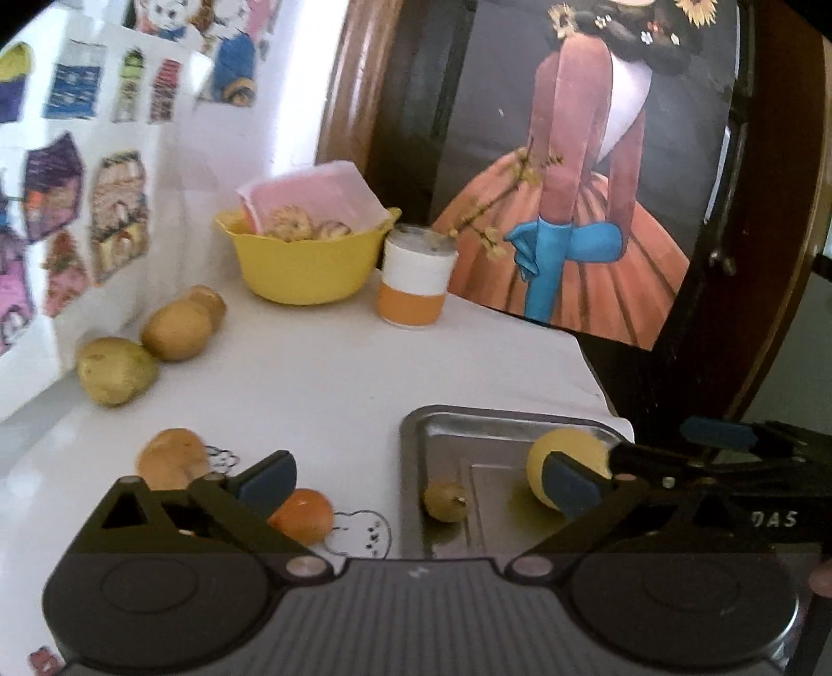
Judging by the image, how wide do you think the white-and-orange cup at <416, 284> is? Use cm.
Around 7.7 centimeters across.

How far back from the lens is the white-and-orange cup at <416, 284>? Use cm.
Around 41.5 centimeters.

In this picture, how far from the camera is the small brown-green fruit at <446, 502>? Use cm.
I'd say 21.3 centimeters.

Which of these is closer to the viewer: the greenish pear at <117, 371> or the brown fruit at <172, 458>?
The brown fruit is closest.

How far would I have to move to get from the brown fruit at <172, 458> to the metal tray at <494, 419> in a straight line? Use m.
About 0.236 meters, straight-line.

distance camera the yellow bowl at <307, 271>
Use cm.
Depth: 38.0 centimeters.

